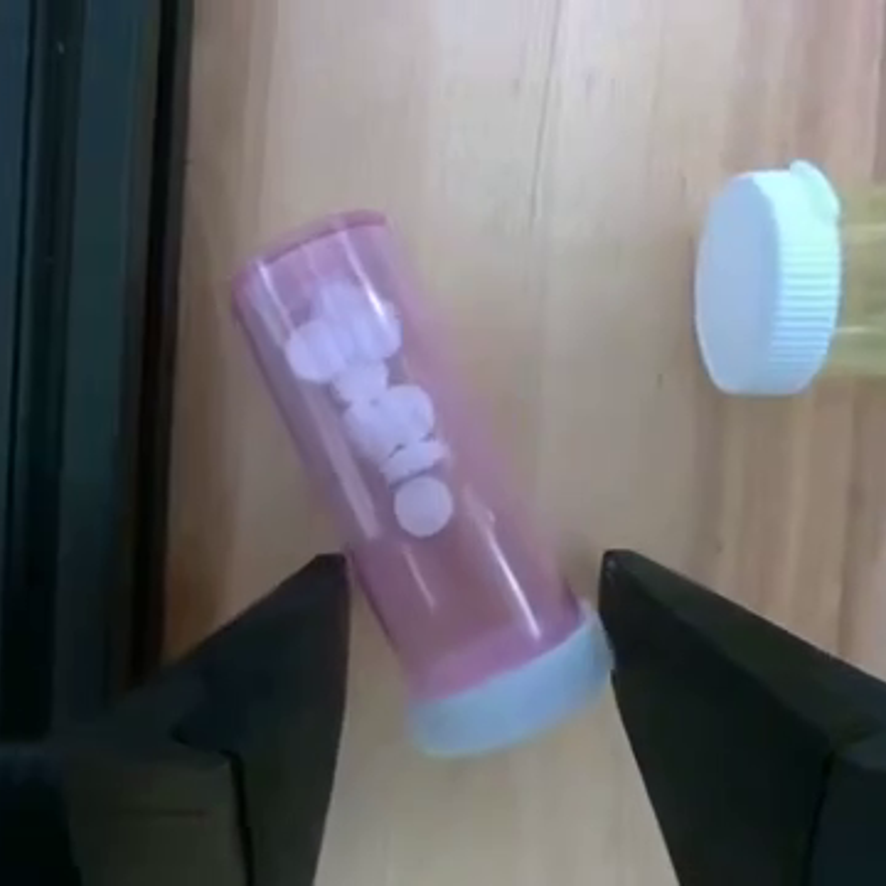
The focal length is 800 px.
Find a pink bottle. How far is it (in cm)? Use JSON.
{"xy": [495, 636], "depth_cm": 9.6}
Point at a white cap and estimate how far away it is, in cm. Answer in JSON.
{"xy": [769, 269], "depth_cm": 8.9}
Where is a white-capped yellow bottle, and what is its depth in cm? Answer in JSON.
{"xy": [877, 279], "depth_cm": 10.8}
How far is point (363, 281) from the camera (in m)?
0.098
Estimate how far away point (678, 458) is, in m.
0.110
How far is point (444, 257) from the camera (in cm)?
11.1
